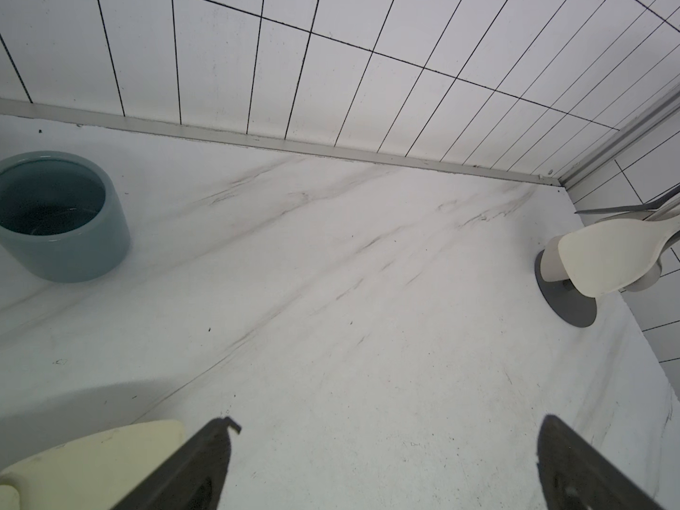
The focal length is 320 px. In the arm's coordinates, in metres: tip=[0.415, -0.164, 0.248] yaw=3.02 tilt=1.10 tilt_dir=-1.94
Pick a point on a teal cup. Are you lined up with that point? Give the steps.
Teal cup: at (48, 214)
Where the gripper would land if lowered straight down: (254, 455)
Gap right in the picture ≈ -0.204 m
Gap up in the picture ≈ 0.164 m
Picture right, in the arm's axes = (cos(yaw), sin(yaw)) = (cos(3.02), sin(3.02)) = (-0.993, 0.121)
Picture up, in the arm's axes = (-sin(yaw), cos(yaw)) = (-0.121, -0.993)
Move = gap right × picture right + gap up × picture up = -0.204 × (-0.993, 0.121) + 0.164 × (-0.121, -0.993) = (0.183, -0.188) m
Target = tip + move = (0.415, -0.164) + (0.183, -0.188) = (0.598, -0.352) m
Distance to move = √(0.183² + (-0.188)²) = 0.262 m
Lined up (within 0.02 m)? 0.262 ≥ 0.02, so no
